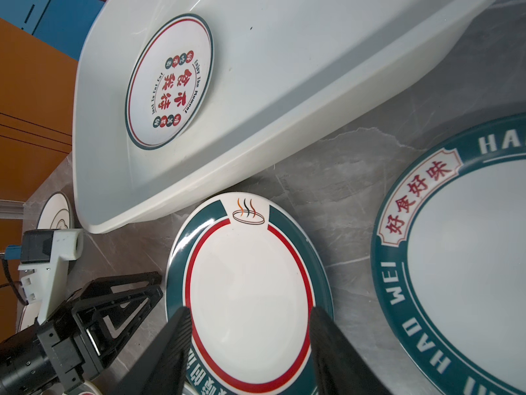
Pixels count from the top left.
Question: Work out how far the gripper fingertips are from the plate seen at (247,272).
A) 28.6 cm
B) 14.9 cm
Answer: B) 14.9 cm

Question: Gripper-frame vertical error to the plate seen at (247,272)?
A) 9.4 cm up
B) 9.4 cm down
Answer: B) 9.4 cm down

